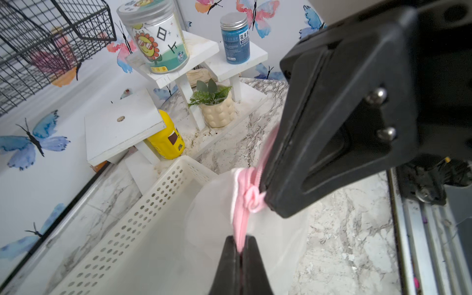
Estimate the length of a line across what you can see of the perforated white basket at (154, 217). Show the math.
Real size ≈ 13.0 cm
Opposite edges: (119, 220), (169, 267)
Size in the image = √((169 − 119)² + (267 − 220)²) = 69 px
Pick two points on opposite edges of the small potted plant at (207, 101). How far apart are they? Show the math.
Real size ≈ 13.0 cm
Opposite edges: (192, 95), (234, 111)
Size in the image = √((234 − 192)² + (111 − 95)²) = 45 px
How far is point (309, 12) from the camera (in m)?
0.505
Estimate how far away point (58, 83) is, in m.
0.389
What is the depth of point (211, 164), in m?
0.457
